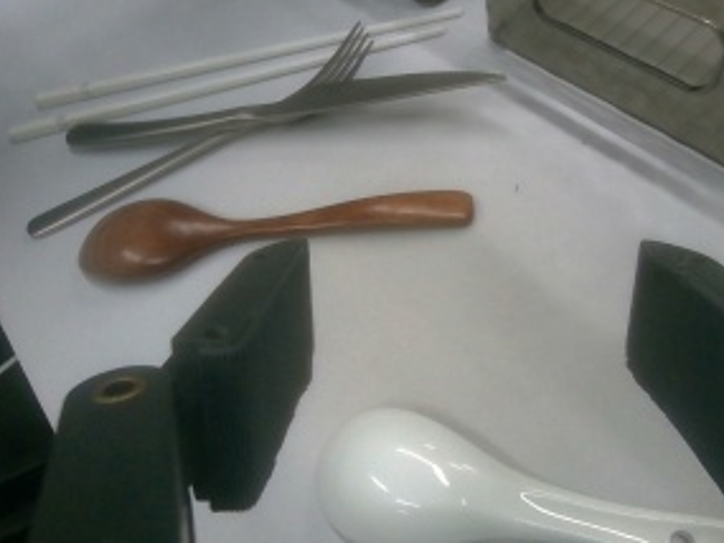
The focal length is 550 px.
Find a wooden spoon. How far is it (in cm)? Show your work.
Position in the image: (153, 234)
Edge pixels: (83, 250), (438, 190)
Size in the image = √((438 − 83)² + (250 − 190)²) = 360 px
Real size ≈ 15.9 cm
Depth = focal length × real size ÷ size in the image = 550 × 15.9 ÷ 360 = 24.3 cm
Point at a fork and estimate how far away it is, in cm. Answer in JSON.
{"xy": [82, 206], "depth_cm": 27.0}
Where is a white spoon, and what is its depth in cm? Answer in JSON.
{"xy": [412, 485], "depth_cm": 17.5}
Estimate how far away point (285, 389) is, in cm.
8.7
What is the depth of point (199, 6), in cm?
33.9
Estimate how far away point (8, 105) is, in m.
0.32
